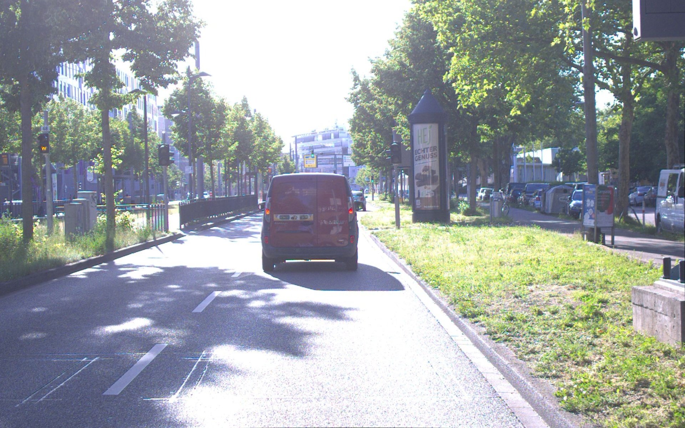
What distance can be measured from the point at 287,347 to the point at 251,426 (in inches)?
147

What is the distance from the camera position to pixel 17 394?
909 cm

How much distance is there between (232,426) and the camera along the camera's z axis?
7.78m

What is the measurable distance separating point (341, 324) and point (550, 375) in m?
4.64

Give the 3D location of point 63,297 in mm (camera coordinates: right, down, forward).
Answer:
(-3878, 1222, 17119)

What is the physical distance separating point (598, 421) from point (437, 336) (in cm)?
509

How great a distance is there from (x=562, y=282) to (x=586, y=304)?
2.62 metres

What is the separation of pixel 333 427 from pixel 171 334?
5030 mm

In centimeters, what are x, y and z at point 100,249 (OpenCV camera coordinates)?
(-500, 82, 2549)

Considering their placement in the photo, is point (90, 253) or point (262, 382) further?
point (90, 253)

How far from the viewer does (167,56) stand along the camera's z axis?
34081 mm

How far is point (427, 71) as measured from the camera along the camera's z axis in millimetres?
51602

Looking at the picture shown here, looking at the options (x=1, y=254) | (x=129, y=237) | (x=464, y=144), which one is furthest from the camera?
(x=464, y=144)

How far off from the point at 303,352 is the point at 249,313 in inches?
136

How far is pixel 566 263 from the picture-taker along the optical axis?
1926 cm

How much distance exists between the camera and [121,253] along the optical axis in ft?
86.2

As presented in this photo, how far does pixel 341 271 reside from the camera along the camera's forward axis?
21.8 meters

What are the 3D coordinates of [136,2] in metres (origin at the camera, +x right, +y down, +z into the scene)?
(-5.81, -5.88, 34.95)

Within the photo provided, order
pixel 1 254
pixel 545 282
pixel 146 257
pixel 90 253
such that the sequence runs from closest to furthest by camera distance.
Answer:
pixel 545 282 < pixel 1 254 < pixel 90 253 < pixel 146 257

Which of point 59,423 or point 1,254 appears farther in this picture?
point 1,254

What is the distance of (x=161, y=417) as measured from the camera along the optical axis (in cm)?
814

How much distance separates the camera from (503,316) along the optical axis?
13140 millimetres

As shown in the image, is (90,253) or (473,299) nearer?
(473,299)
